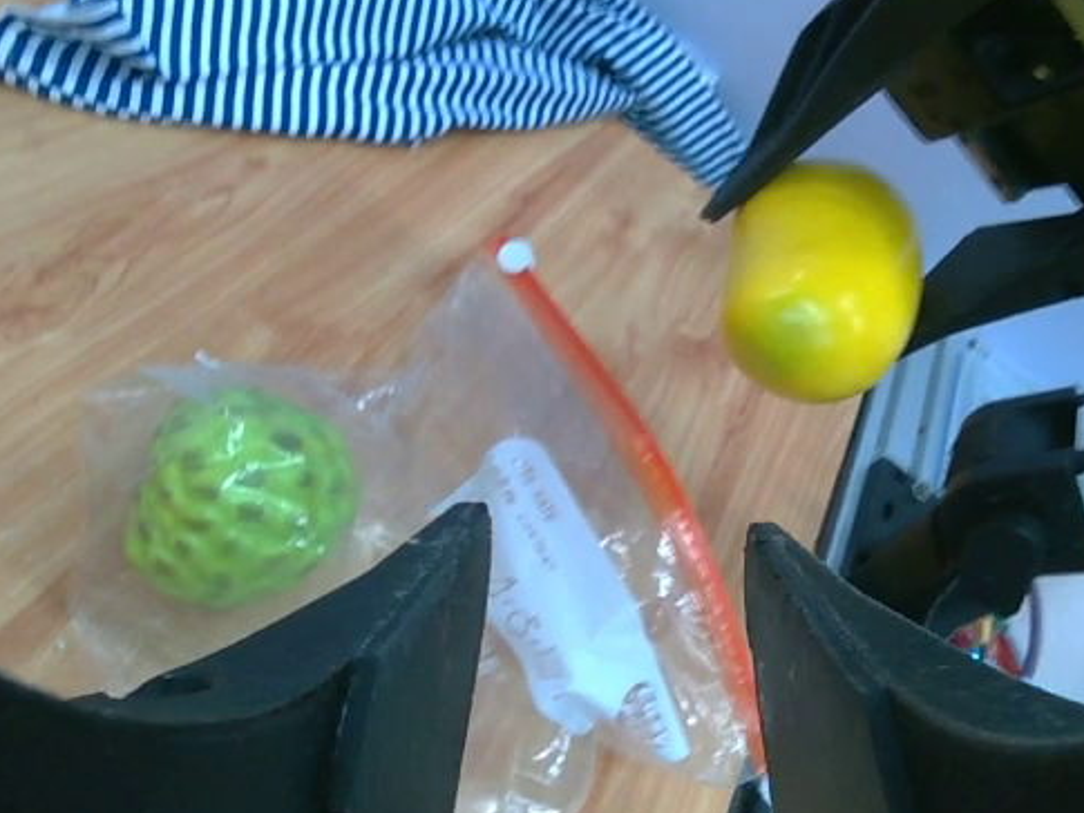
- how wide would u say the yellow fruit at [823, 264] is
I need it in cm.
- 6.0 centimetres
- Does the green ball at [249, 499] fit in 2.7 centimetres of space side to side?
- no
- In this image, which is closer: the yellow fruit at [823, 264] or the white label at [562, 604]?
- the yellow fruit
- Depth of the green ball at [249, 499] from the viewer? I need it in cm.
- 27.9 centimetres
